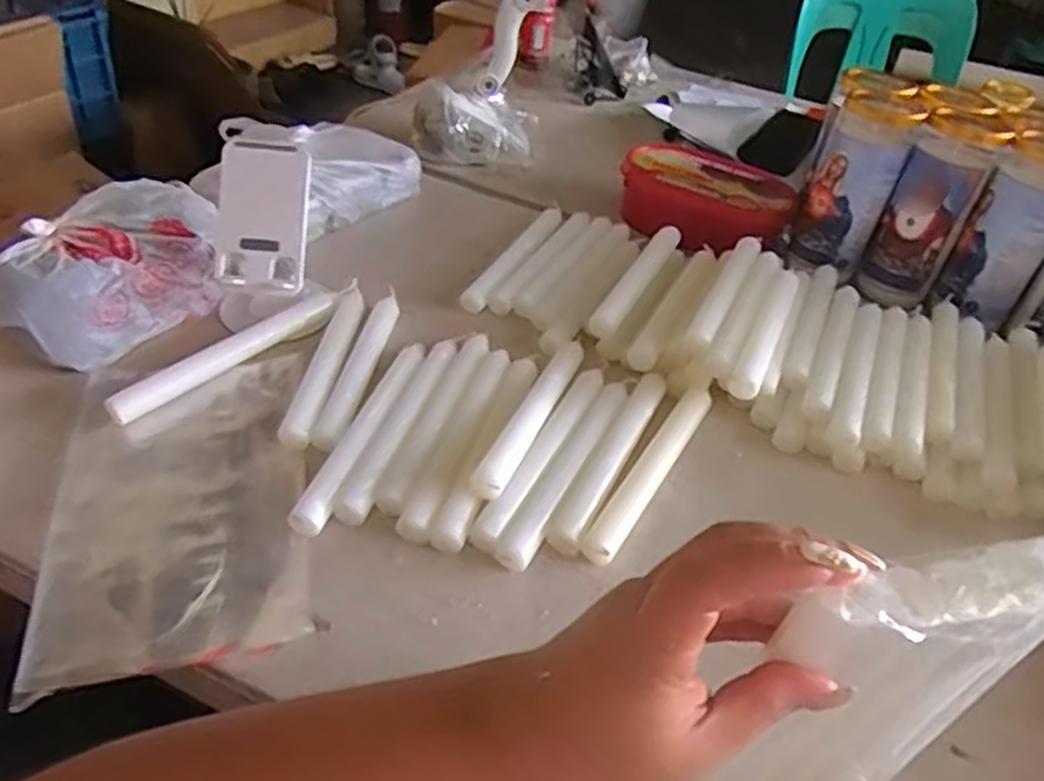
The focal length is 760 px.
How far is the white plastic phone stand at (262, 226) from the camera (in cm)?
59.6
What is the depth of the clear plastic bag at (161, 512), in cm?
49.4
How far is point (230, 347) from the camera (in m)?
0.588
